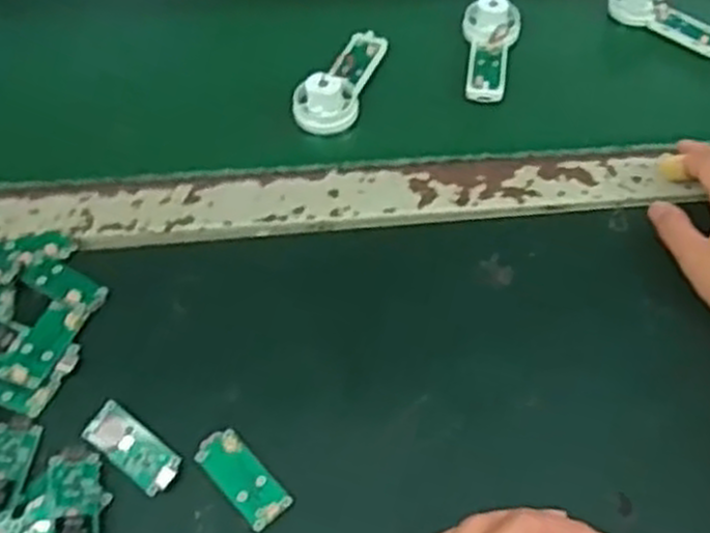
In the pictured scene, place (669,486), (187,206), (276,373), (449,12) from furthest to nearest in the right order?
(449,12)
(187,206)
(276,373)
(669,486)

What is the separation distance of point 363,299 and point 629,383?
148 millimetres

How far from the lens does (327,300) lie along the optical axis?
17.96 inches

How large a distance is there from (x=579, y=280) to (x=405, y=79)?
19.5cm

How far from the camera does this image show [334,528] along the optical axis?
38.8 centimetres

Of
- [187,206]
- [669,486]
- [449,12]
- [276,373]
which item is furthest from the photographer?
[449,12]

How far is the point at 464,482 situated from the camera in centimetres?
39.4

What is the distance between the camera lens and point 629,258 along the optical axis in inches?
17.84

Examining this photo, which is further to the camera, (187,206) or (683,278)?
(187,206)

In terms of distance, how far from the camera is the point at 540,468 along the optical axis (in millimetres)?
394

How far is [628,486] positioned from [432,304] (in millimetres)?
137

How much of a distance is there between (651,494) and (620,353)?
7.3 cm

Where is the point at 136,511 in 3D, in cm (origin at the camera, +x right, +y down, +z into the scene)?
(-9.2, 10.7, 40.1)

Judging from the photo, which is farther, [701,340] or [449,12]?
[449,12]

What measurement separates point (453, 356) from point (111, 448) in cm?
16.5

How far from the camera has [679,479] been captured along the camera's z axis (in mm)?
386

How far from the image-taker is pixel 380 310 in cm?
44.8

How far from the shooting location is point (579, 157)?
0.51m

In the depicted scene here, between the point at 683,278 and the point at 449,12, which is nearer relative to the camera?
the point at 683,278

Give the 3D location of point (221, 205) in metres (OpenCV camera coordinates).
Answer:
(-0.073, -0.037, 0.503)

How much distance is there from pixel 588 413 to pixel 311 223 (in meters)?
0.19

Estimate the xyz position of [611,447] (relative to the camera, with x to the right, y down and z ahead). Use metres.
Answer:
(0.127, 0.089, 0.397)

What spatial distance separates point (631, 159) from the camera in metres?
0.50
